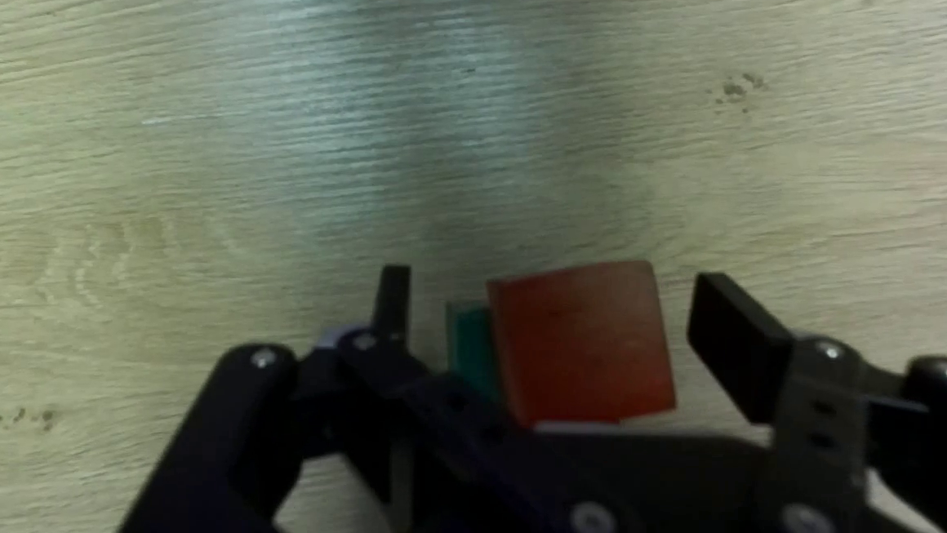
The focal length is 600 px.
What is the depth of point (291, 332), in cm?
23.3
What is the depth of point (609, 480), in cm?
8.4
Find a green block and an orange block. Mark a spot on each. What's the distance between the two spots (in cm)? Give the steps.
Green block: pixel (475, 345), depth: about 19.6 cm
Orange block: pixel (580, 341), depth: about 18.3 cm
Gap in the image plane: about 3.1 cm
Depth gap = 19.6 - 18.3 = 1.3 cm
Straight-line distance = sqrt(gap in the image plane^2 + depth gap^2) = sqrt(3.1^2 + 1.3^2) = 3.4 cm
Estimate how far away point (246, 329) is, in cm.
23.3
